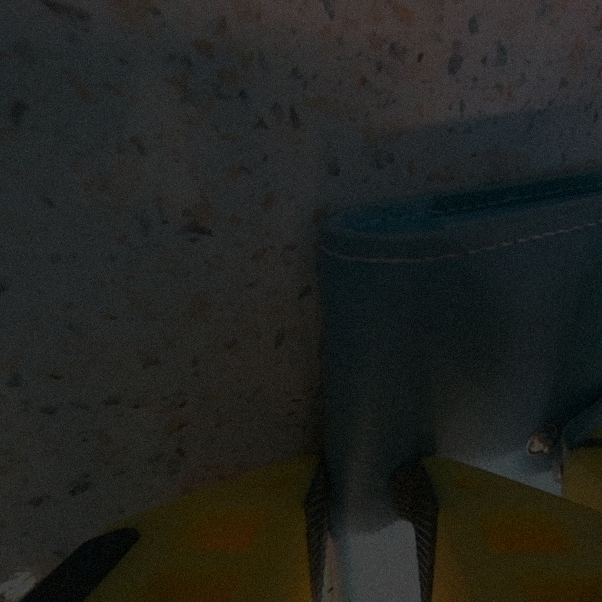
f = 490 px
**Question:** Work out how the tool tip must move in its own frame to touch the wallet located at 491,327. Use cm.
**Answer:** right: 1.9 cm, up: 3.4 cm, forward: 0.1 cm

